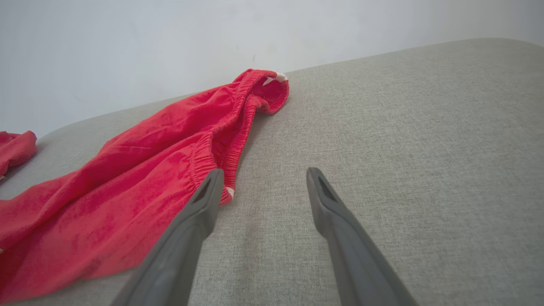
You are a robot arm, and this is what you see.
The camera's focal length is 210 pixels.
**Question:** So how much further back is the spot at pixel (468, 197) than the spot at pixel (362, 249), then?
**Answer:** About 6.4 cm further away.

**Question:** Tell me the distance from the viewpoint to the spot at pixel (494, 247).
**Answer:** 10.8 cm from the camera.

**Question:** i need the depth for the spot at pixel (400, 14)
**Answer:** Roughly 43.4 cm.

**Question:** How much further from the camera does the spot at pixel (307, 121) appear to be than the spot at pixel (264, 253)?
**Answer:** About 8.6 cm further away.

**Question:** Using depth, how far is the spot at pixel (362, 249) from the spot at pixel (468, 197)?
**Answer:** Just about 11.6 cm.

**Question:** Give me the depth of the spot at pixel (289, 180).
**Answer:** Close to 16.9 cm.

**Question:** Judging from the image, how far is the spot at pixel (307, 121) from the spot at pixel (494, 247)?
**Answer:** I get 16.8 cm.

